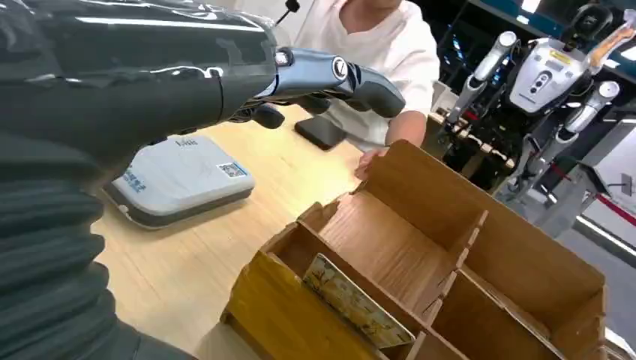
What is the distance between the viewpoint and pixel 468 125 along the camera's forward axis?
2203 mm

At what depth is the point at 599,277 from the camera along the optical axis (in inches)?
9.33

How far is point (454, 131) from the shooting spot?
223.0cm

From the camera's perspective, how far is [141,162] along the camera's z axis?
0.26 metres

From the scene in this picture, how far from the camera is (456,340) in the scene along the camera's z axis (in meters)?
0.22

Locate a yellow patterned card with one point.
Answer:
(357, 303)
